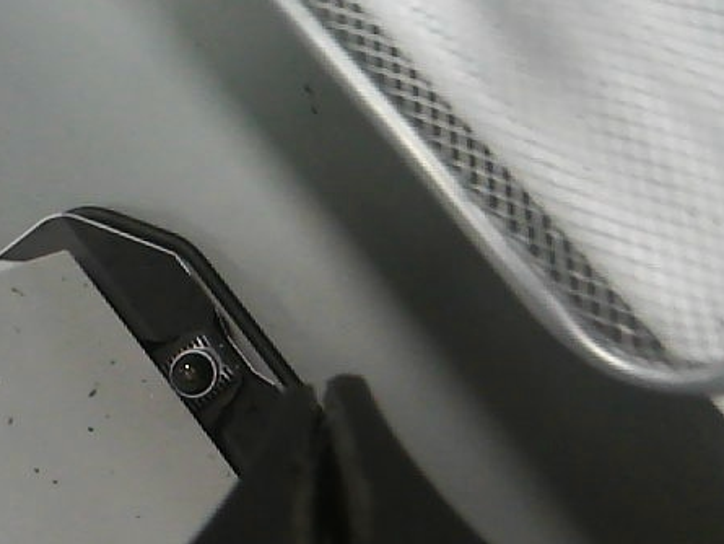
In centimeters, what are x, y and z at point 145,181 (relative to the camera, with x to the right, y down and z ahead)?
(-28.7, -11.9, 104.4)

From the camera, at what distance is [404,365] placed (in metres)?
0.992

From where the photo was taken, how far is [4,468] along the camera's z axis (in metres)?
0.554

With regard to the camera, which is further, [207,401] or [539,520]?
[539,520]

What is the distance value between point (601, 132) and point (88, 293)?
2.174 feet

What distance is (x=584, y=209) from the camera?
9.94 inches

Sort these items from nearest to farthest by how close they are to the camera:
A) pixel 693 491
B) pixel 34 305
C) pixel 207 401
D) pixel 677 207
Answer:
pixel 677 207 → pixel 34 305 → pixel 207 401 → pixel 693 491

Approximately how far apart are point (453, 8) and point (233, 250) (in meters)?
0.792

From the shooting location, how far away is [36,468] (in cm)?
58.1

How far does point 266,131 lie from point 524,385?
17.79 inches

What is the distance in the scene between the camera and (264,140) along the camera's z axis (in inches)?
40.56

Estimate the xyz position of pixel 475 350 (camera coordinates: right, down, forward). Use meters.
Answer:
(0.137, 0.094, 0.984)

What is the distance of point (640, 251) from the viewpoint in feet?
0.820

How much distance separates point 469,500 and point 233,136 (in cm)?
53.8

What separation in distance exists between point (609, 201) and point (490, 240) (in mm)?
105

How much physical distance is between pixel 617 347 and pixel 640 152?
117 millimetres

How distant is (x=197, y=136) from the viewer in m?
1.042

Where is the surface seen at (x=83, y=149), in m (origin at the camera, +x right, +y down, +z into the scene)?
(-0.374, -0.165, 1.055)

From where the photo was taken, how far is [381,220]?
3.276ft

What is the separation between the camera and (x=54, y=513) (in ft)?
1.859

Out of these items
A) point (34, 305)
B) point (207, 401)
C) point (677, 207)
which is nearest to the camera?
point (677, 207)

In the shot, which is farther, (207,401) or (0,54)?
(0,54)
